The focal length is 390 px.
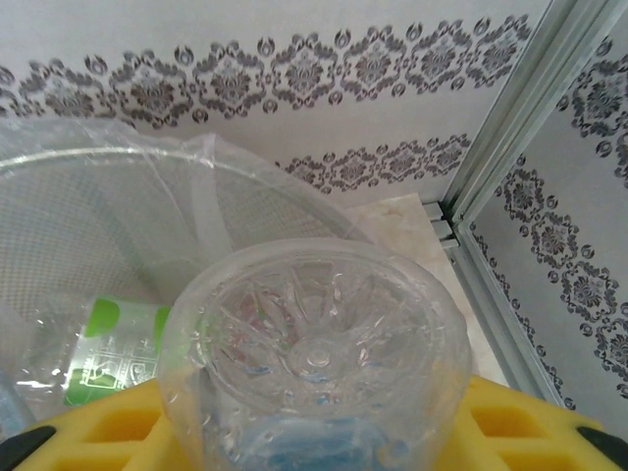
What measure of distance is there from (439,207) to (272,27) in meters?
0.344

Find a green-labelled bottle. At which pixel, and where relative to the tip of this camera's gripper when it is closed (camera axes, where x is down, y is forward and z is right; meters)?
(113, 353), offset (0.023, 0.101, -0.102)

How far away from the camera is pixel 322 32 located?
28.8 cm

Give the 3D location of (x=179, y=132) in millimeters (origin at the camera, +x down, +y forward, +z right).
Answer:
(-93, 334, -118)

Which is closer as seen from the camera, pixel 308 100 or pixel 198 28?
pixel 198 28

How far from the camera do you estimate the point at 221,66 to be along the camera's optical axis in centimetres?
29.1

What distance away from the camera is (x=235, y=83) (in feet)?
1.003

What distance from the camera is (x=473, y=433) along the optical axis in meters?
0.061

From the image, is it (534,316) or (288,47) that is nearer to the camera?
(288,47)

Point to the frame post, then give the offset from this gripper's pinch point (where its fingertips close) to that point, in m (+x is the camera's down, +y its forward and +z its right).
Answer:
[509,129], offset (-0.149, 0.301, 0.201)

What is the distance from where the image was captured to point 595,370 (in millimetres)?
378

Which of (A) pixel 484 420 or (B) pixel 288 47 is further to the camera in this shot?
(B) pixel 288 47

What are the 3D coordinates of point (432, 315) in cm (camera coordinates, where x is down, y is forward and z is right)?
(1.6, 8.1, 2.5)

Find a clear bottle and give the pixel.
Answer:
[314,343]

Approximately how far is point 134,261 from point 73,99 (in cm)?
14.8

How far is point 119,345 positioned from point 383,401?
17.4 centimetres

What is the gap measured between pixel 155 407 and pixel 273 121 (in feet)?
1.019

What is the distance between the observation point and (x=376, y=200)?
1.644 ft

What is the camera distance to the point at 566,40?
0.321 m

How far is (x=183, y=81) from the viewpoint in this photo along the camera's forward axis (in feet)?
0.958
